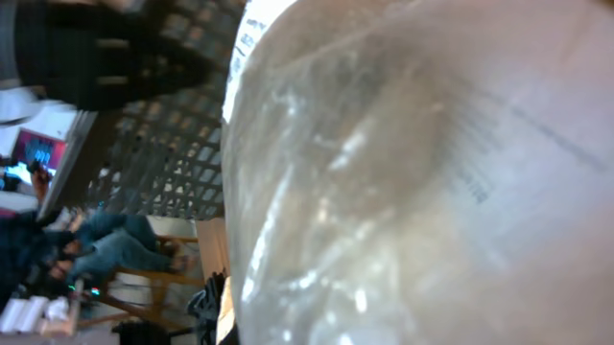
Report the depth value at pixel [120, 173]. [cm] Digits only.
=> 43.7
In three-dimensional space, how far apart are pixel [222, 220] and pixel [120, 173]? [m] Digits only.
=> 0.234
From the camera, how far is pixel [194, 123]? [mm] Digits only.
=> 438
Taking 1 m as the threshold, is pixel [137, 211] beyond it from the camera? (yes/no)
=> no
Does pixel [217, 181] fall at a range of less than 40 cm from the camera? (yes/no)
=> no
